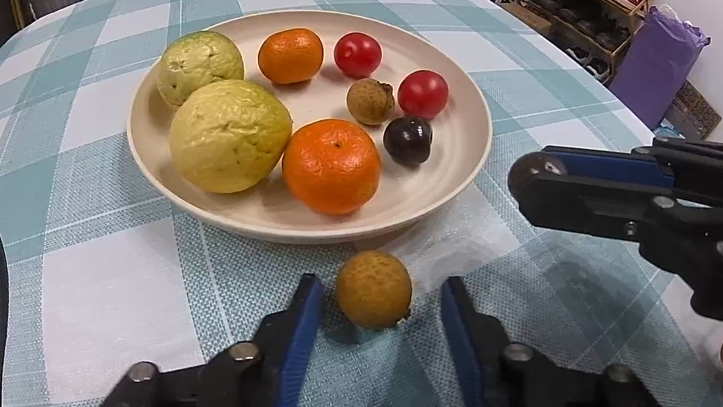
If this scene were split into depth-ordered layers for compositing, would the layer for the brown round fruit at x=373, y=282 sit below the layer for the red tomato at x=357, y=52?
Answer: No
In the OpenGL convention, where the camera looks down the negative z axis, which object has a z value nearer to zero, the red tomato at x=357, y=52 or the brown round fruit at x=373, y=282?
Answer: The brown round fruit
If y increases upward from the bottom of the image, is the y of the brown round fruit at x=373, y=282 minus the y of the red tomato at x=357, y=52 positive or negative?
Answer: Negative
